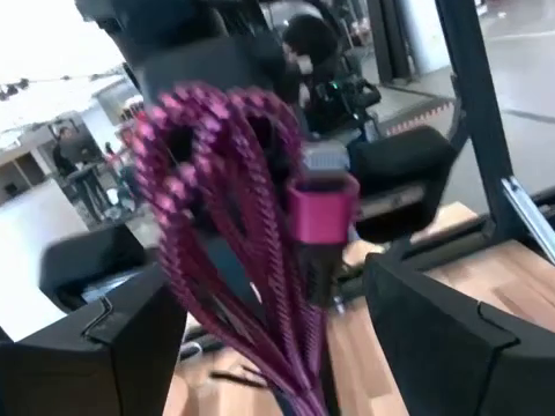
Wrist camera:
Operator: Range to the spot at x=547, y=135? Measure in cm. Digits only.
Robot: 267.5
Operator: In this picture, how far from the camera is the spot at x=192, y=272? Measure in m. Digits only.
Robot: 0.091
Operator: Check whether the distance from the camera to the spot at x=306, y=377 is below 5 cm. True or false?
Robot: false
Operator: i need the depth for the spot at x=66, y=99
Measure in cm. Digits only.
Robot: 470.4
